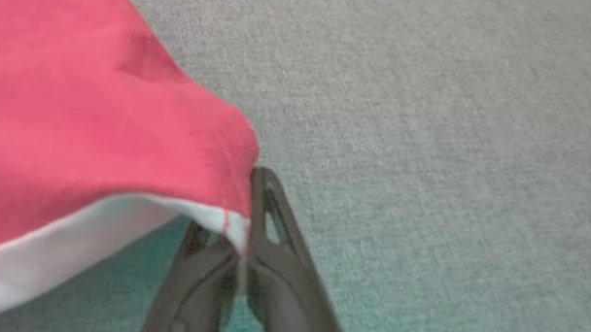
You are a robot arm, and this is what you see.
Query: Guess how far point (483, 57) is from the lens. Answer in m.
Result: Approx. 0.214 metres.
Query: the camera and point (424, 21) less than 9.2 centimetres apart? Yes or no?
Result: No.
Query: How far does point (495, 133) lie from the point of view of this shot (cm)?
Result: Approx. 18.6 centimetres.
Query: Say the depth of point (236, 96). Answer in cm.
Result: Approx. 16.6 centimetres.
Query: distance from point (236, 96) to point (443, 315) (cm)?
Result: Approx. 9.3 centimetres.
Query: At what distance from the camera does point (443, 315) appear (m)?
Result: Approx. 0.140 metres.
